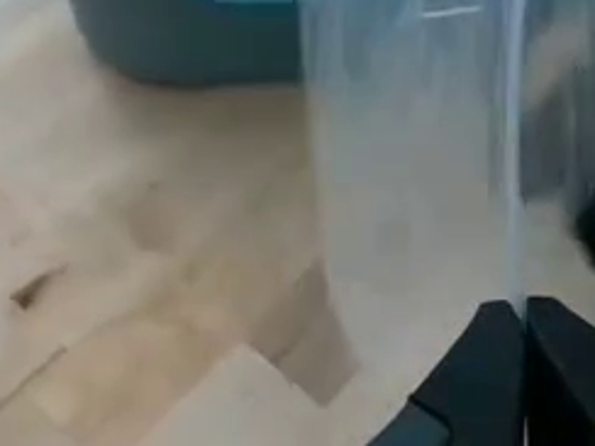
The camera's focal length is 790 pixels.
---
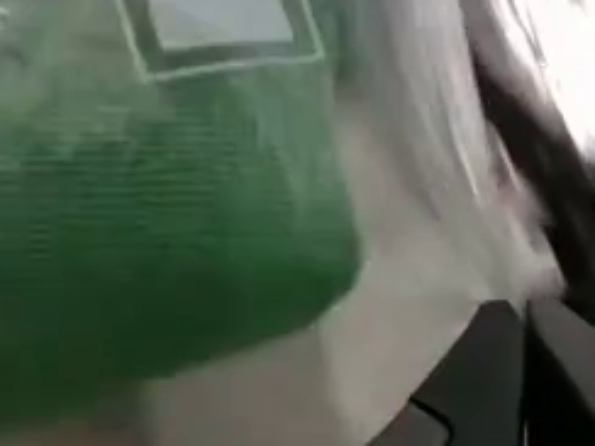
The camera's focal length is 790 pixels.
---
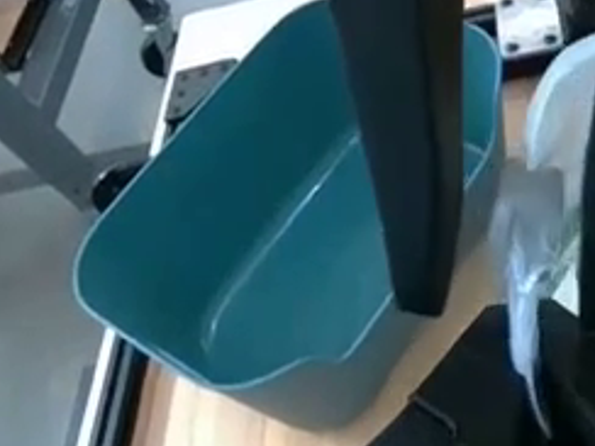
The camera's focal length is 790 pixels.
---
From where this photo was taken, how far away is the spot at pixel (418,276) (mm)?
Depth: 98mm.

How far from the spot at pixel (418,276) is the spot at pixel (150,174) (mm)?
Close to 467mm.

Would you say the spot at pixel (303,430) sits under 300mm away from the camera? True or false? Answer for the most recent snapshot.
false

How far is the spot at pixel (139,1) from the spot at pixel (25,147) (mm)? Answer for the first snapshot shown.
Around 87mm.

